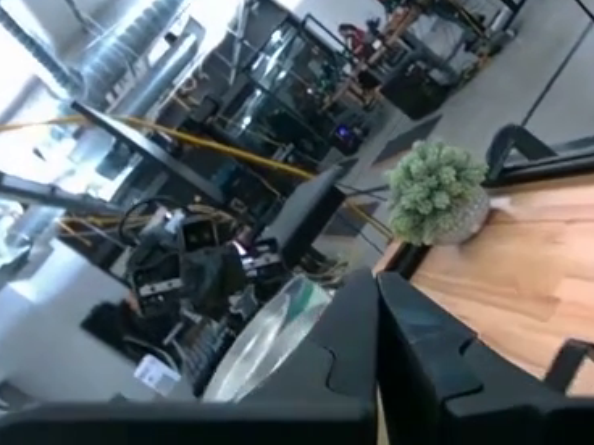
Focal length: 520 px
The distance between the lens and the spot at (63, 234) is 197.9 in.
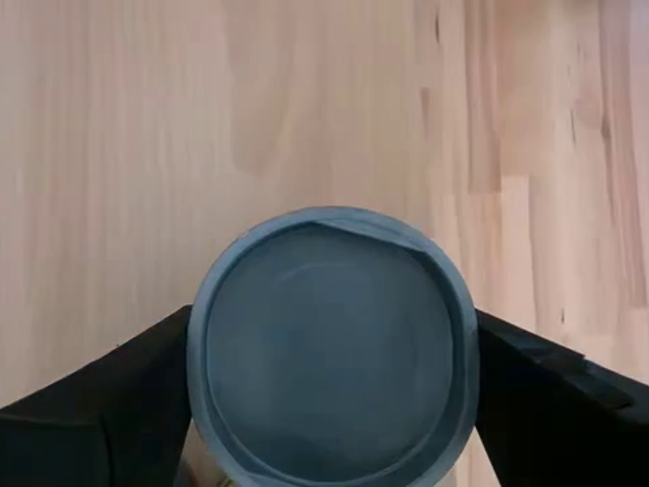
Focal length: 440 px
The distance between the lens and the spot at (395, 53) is 7.5 in.
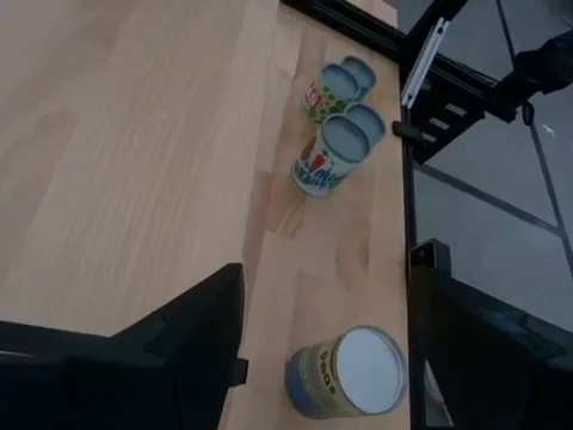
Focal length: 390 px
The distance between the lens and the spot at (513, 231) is 79.5 in.
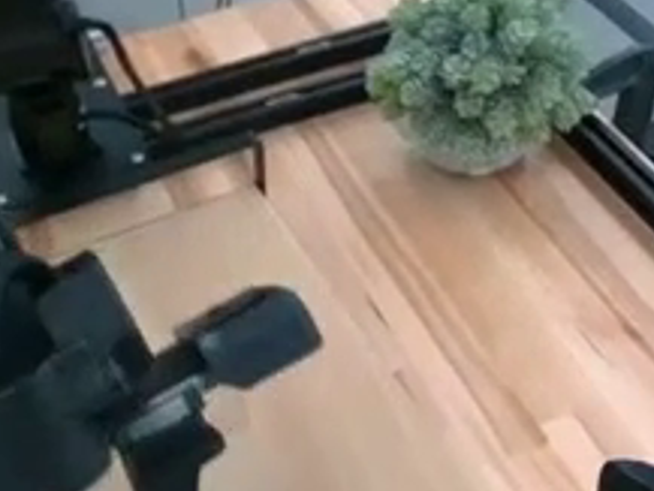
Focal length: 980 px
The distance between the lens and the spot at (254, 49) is 34.4 in.
